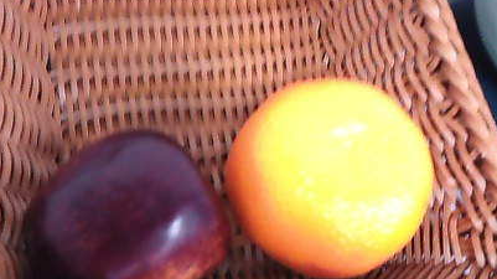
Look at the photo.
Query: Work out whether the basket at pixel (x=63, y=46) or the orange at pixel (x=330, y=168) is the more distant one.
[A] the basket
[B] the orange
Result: [A]
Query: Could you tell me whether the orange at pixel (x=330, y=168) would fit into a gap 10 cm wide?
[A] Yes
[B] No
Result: [A]
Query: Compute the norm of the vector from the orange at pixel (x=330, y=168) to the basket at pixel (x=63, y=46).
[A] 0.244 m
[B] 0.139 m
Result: [B]
